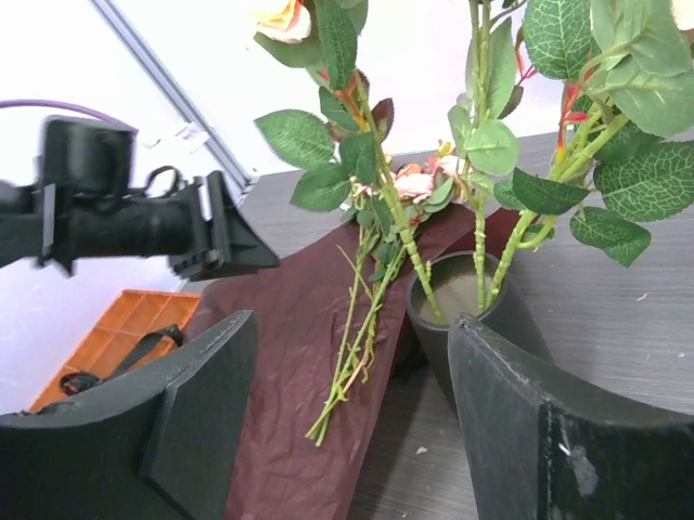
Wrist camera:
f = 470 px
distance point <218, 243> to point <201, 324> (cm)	24.0
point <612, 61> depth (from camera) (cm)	14.9
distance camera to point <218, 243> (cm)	46.4
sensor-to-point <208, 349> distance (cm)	10.8
